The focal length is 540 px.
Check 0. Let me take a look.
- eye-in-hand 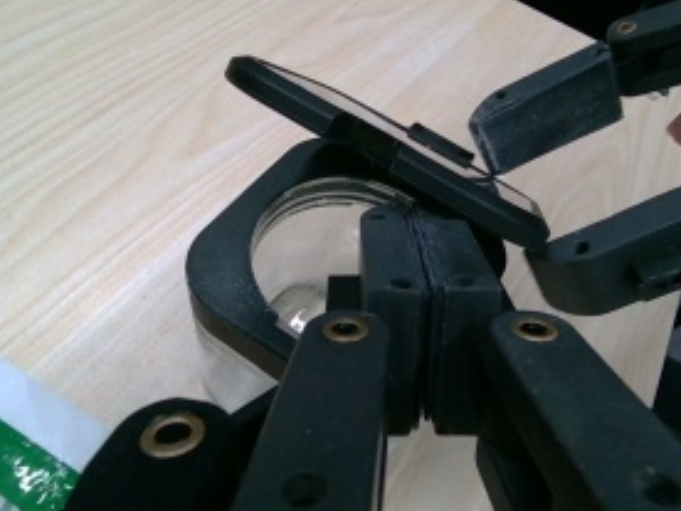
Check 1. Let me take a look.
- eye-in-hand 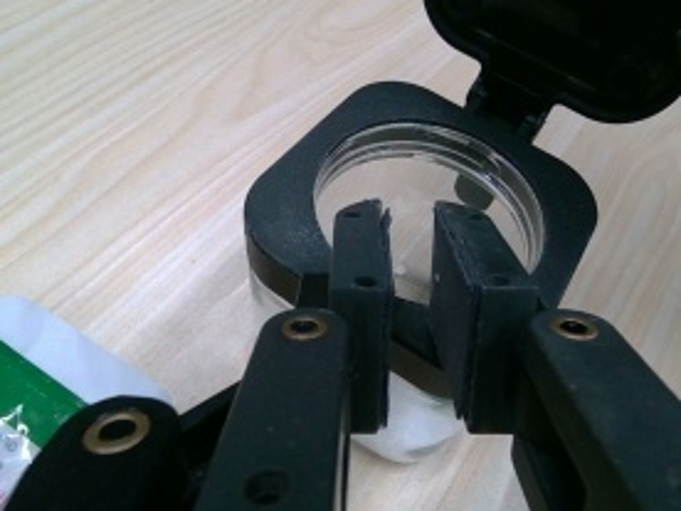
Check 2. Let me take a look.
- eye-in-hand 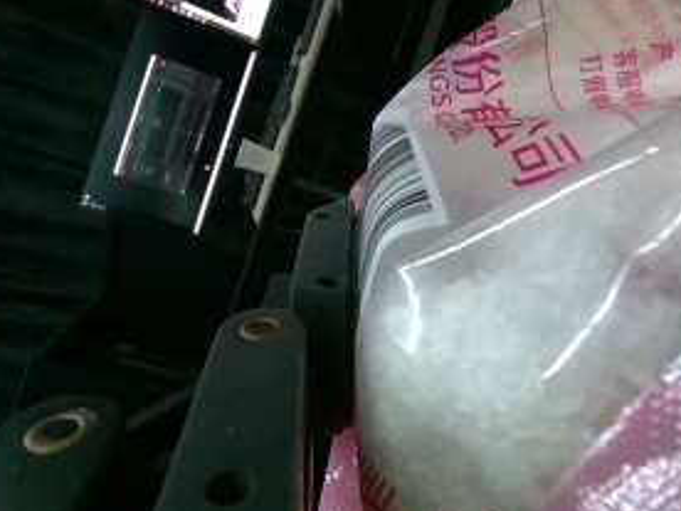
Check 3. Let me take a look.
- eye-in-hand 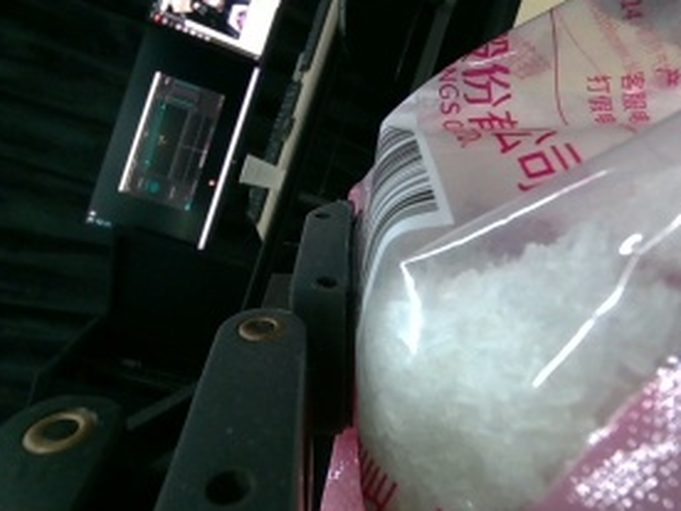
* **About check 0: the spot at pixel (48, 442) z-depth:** 12.7 centimetres
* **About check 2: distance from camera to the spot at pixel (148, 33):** 180.7 centimetres
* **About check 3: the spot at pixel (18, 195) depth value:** 209.9 centimetres
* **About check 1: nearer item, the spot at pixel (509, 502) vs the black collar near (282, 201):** the black collar near (282, 201)
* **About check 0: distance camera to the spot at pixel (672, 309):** 25.9 centimetres
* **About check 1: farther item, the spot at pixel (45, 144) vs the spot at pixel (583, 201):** the spot at pixel (45, 144)
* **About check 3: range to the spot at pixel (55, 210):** 211.3 centimetres
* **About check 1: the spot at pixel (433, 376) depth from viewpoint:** 10.0 centimetres
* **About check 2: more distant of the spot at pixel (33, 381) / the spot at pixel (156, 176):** the spot at pixel (156, 176)
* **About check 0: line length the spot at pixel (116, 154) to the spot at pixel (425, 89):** 18.3 centimetres
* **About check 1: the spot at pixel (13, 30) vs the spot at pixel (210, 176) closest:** the spot at pixel (210, 176)
